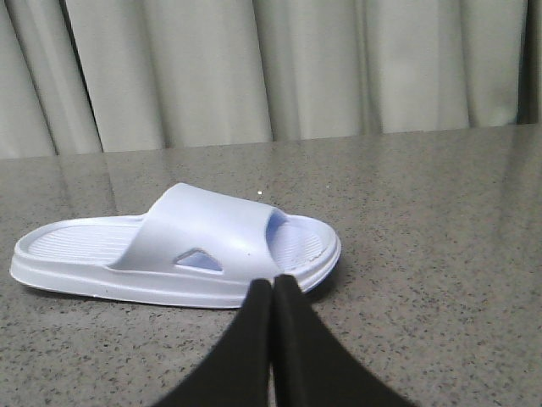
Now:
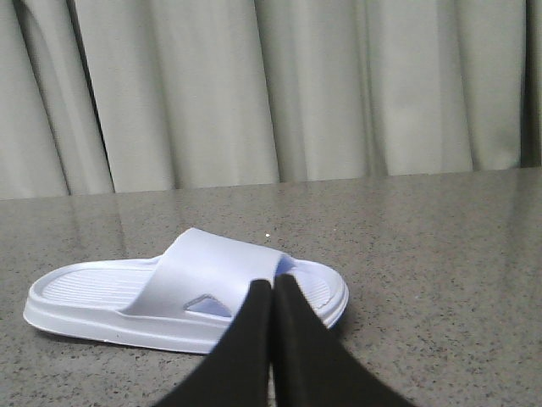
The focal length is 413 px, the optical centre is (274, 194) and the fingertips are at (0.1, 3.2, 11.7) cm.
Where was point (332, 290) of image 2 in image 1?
[325, 243]
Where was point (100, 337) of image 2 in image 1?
[89, 292]
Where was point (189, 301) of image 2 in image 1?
[178, 255]
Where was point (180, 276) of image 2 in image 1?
[169, 232]
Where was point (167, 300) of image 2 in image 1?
[155, 255]
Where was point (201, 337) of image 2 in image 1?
[192, 291]
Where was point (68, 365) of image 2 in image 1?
[57, 319]
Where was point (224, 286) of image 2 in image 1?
[216, 240]
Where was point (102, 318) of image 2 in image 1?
[90, 273]
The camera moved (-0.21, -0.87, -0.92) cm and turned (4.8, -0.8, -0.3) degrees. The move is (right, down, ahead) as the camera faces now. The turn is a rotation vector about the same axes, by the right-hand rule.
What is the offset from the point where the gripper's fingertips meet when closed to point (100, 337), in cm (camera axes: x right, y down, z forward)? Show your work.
In image 1: (89, 292)
Lens distortion: small
Without the rotation = (89, 292) rotated by (-4.8, 0.8, 0.3) degrees = (91, 328)
Disparity in x = 91 − 100 = -9 px, too small to triangulate
Estimated depth ≈ 28.4 cm
Right of the camera ≈ -11.8 cm
Down from the camera ≈ 9.6 cm
Offset = (right, down, depth) − fingertips = (-11.8, 9.6, 28.4) − (0.1, 3.2, 11.7) = (-11.9, 6.4, 16.7) cm
Between the fingers? no
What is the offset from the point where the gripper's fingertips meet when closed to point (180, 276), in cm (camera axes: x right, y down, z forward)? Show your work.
In image 1: (169, 232)
Lens distortion: small, but the parallax is too slight for a reliable depth
Estimated depth ≈ 26.8 cm
Right of the camera = (x − centre x) × depth ÷ focal length = (180 − 274) × 26.8 ÷ 413 = -6.1 cm
Down from the camera = (y − centre y) × depth ÷ focal length = (276 − 194) × 26.8 ÷ 413 = 5.3 cm
Offset = (right, down, depth) − fingertips = (-6.1, 5.3, 26.8) − (0.1, 3.2, 11.7) = (-6.2, 2.1, 15.1) cm
Between the fingers? no
